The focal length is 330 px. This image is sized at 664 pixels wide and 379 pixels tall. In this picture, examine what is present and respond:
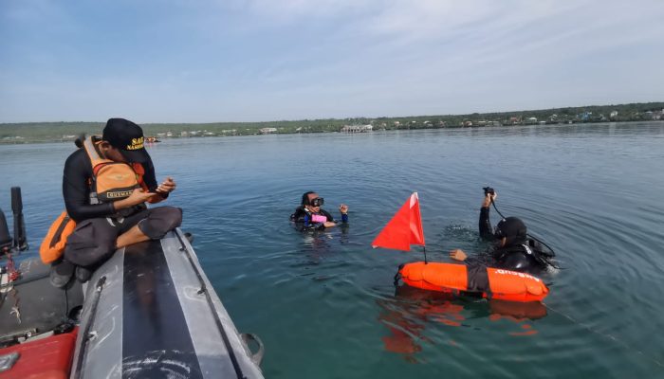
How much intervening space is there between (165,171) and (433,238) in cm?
2177

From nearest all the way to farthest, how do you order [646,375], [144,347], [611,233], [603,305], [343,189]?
[144,347] < [646,375] < [603,305] < [611,233] < [343,189]

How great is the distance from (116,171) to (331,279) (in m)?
3.76

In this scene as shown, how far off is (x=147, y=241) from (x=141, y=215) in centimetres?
46

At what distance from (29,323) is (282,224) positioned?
6130 mm

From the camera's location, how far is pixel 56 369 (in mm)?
2436

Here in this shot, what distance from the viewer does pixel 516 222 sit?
5723mm

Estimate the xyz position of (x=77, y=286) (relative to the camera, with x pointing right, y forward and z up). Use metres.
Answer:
(-3.05, 3.91, -1.17)

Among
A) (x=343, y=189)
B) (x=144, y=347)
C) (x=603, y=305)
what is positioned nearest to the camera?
(x=144, y=347)

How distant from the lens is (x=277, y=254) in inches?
283

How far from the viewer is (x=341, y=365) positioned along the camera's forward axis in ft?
12.6

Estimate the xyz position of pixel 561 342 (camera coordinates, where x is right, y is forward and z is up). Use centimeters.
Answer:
(290, 414, -194)

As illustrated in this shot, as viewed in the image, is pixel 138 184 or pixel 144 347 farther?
pixel 138 184

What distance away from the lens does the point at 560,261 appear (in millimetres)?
6555

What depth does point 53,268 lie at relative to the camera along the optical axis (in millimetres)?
3631

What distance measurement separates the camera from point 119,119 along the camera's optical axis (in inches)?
148

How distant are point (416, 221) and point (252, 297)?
300 cm

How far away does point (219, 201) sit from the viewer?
13.2m

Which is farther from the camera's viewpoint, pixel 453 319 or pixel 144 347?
pixel 453 319

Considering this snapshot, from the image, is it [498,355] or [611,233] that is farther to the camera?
[611,233]

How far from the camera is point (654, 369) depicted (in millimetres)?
3678

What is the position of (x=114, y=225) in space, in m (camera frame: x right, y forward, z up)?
(-2.49, 3.73, -0.42)

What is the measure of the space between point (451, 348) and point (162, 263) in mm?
3528
